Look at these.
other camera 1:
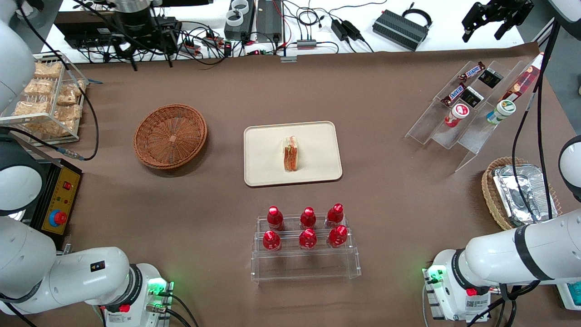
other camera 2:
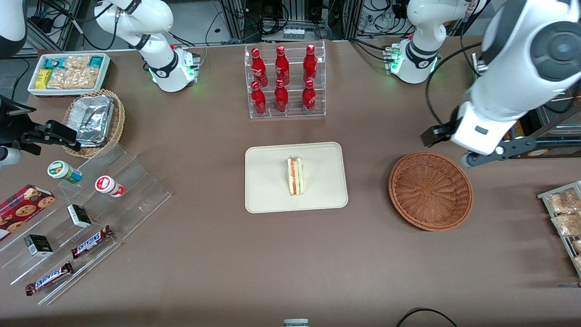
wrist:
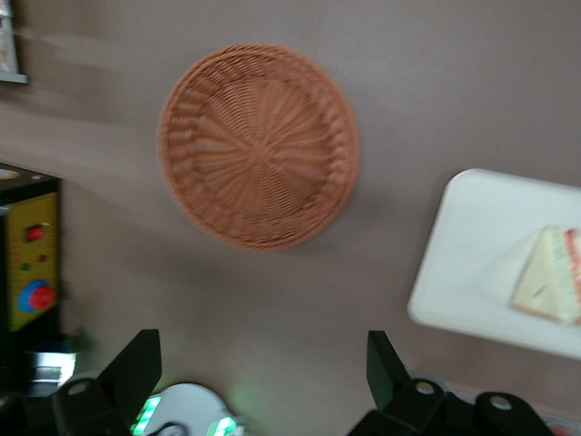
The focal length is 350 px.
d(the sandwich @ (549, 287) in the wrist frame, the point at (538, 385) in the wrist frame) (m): 0.19
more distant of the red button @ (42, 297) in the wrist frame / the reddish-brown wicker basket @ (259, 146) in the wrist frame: red button
